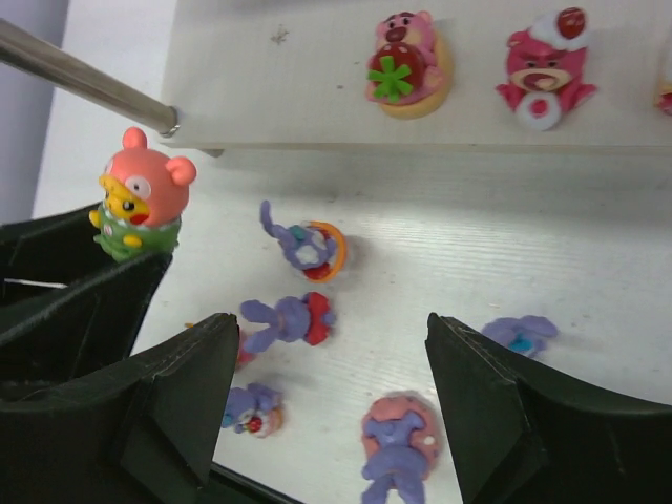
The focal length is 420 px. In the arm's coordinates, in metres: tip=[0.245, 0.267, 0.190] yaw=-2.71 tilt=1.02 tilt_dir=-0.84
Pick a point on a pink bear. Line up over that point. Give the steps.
Pink bear: at (145, 184)
Going straight down, the gripper lands at: (434, 293)
Error right in the picture ≈ -0.093 m
Error up in the picture ≈ 0.053 m
Picture right, in the arm's axes = (cos(yaw), sin(yaw)) = (cos(-2.71), sin(-2.71)) = (-0.908, -0.418)
Picture up, in the arm's axes = (-sin(yaw), cos(yaw)) = (0.418, -0.908)
Move = error right × picture right + error up × picture up = -0.093 × (-0.908, -0.418) + 0.053 × (0.418, -0.908) = (0.107, -0.009) m
New position = tip + move = (0.245, 0.267) + (0.107, -0.009) = (0.352, 0.258) m
Distance to move = √(0.107² + (-0.009)²) = 0.107 m
Lined up before moving (within 0.02 m)? 0.107 ≥ 0.02, so no
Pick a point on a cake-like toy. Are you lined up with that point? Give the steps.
Cake-like toy: at (410, 84)
Going straight down, the gripper lands at: (434, 293)
Error right in the picture ≈ 0.011 m (as if seen from straight overhead; perspective puts the point's pixel left of the landing spot)
Error up in the picture ≈ 0.118 m
Picture right, in the arm's axes = (cos(yaw), sin(yaw)) = (cos(-2.71), sin(-2.71)) = (-0.908, -0.418)
Picture up, in the arm's axes = (-sin(yaw), cos(yaw)) = (0.418, -0.908)
Move = error right × picture right + error up × picture up = 0.011 × (-0.908, -0.418) + 0.118 × (0.418, -0.908) = (0.039, -0.112) m
New position = tip + move = (0.245, 0.267) + (0.039, -0.112) = (0.284, 0.155) m
Distance to move = √(0.039² + (-0.112)²) = 0.119 m
Lined up (within 0.02 m)? 0.119 ≥ 0.02, so no
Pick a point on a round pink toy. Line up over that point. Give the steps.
Round pink toy: at (400, 438)
Going straight down, the gripper lands at: (434, 293)
Error right in the picture ≈ -0.019 m
Error up in the picture ≈ -0.103 m
Picture right, in the arm's axes = (cos(yaw), sin(yaw)) = (cos(-2.71), sin(-2.71)) = (-0.908, -0.418)
Picture up, in the arm's axes = (-sin(yaw), cos(yaw)) = (0.418, -0.908)
Move = error right × picture right + error up × picture up = -0.019 × (-0.908, -0.418) + (-0.103) × (0.418, -0.908) = (-0.026, 0.101) m
New position = tip + move = (0.245, 0.267) + (-0.026, 0.101) = (0.219, 0.368) m
Distance to move = √((-0.026)² + 0.101²) = 0.104 m
Lined up before moving (within 0.02 m)? 0.104 ≥ 0.02, so no
